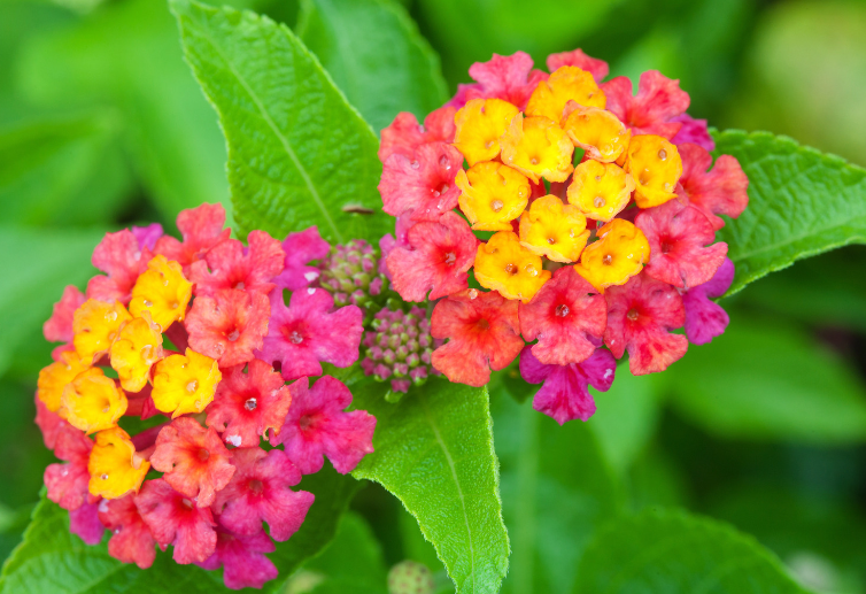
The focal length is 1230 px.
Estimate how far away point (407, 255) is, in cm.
11.6
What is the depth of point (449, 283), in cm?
11.4
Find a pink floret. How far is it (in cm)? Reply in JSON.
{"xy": [310, 333], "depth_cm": 11.7}
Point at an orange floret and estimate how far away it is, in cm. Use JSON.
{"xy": [136, 352], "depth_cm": 11.4}
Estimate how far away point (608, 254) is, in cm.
11.2
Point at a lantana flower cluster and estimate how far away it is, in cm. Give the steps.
Position in the image: (198, 394)
Opposite edges: (174, 556), (222, 208)
Size in pixels = sqrt((222 - 174)**2 + (556 - 208)**2) = 351 px
True size ~ 3.3 cm
Depth = focal length * true size / size in pixels = 1230 * 3.3 / 351 = 11.6 cm
